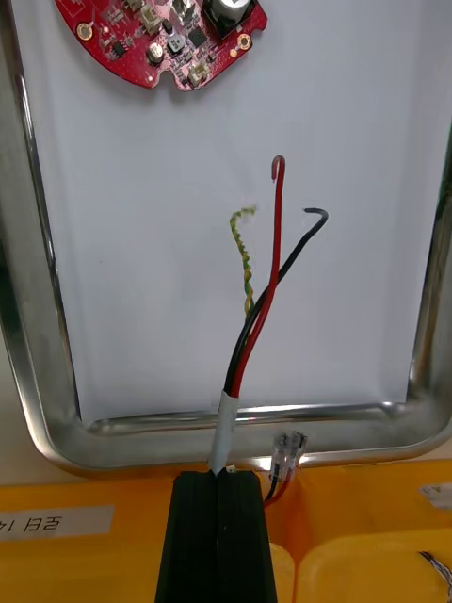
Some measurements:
Find the depth of the surface at column 395, row 563. (Unit: meters) Just the number.
0.310
How far is the metal tray at pixel column 273, row 415 from me, looking through this camera (meters)? Just the number.
0.243
Between the metal tray at pixel column 273, row 415 and the surface at column 276, row 53, how far is it (meters)? Just the number.
0.204
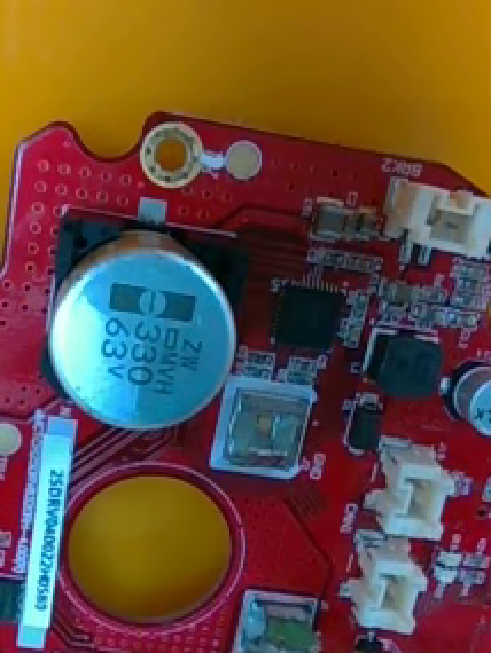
Find the depth of the surface at column 193, row 619. (Unit: meters) Just the number.
0.101
How far is the surface at column 258, row 138 from me, looking through this camera (meters)? Just the number.
0.091
Between the red circuit board at pixel column 230, row 525 and the surface at column 262, row 111, how far is it (meters)? Just the number.
0.045
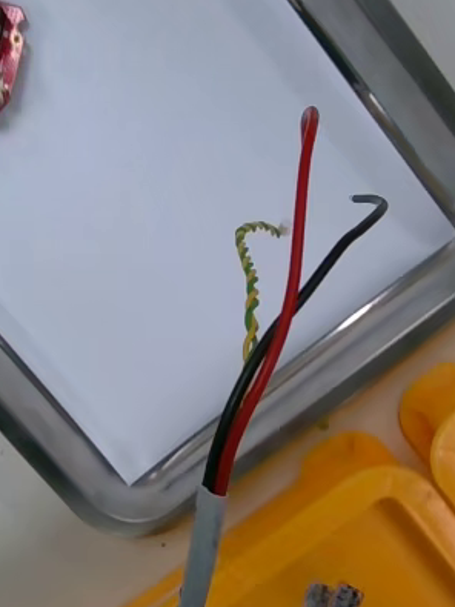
Find the depth of the surface at column 242, row 269. (Unit: meters) Just the number.
0.307
How far is the surface at column 229, row 268 from me, looking through this camera (meters)? Just the number.
0.307
Between the surface at column 197, row 14 and the surface at column 219, row 212, how far is it (meters)? Just the number.
0.092
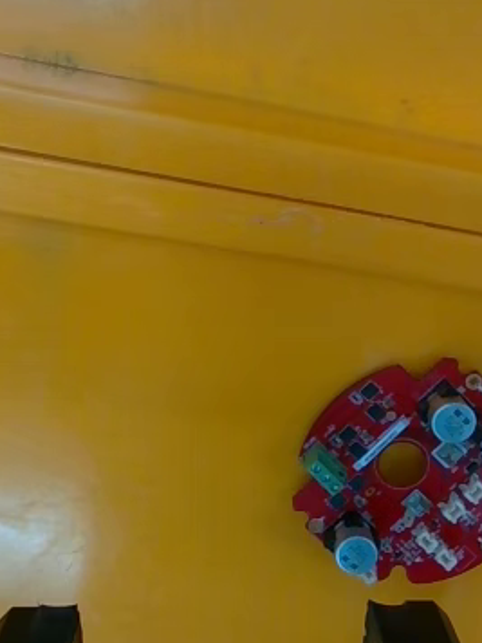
Find the depth of the board at pixel column 414, row 470. (Unit: meters) Just the number.
0.286
How far is the surface at column 479, row 553 from me, looking through this camera (meters)? Just the number.
0.289
Between the surface at column 448, row 409 and the surface at column 69, row 29, how far is it (meters)? Just the number.
0.185
